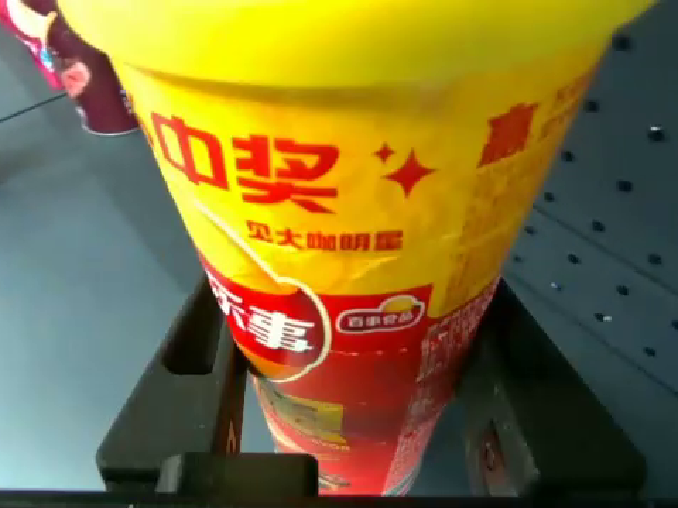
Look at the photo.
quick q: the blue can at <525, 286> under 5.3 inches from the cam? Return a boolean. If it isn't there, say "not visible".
not visible
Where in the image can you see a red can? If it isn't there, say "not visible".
<341, 254>
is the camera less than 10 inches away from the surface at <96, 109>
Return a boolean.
false
